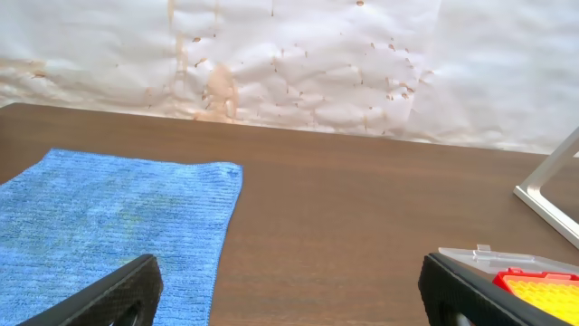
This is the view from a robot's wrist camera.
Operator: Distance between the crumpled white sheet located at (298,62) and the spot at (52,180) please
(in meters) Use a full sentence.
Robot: Taking depth into account, the crumpled white sheet located at (298,62) and the spot at (52,180) are 0.439 metres apart.
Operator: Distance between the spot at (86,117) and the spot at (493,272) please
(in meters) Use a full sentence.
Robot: Taking depth into account, the spot at (86,117) and the spot at (493,272) are 0.703 metres apart.
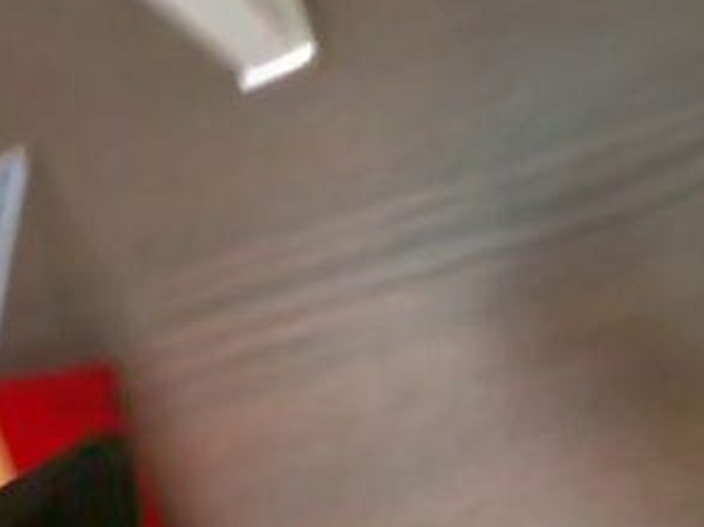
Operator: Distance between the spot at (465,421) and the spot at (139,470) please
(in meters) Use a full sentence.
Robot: Taking depth into account, the spot at (465,421) and the spot at (139,470) are 0.116 metres apart.
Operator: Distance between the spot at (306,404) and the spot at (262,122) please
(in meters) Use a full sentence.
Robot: Taking depth into account, the spot at (306,404) and the spot at (262,122) are 0.096 metres apart.
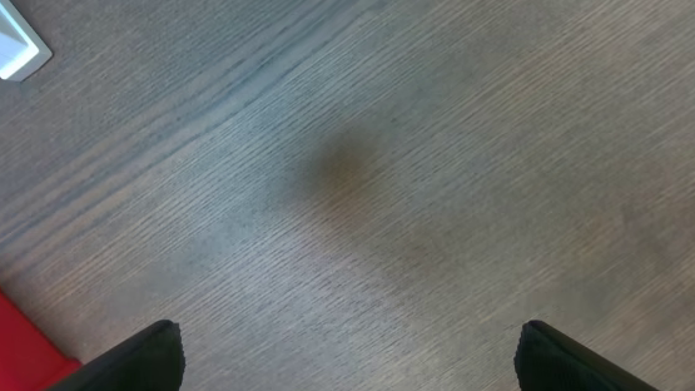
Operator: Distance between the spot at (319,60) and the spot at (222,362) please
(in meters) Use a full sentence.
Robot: Taking depth into account, the spot at (319,60) and the spot at (222,362) are 0.183 metres apart.
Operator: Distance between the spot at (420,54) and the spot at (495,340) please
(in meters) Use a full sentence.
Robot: Taking depth into account, the spot at (420,54) and the spot at (495,340) are 0.168 metres apart.
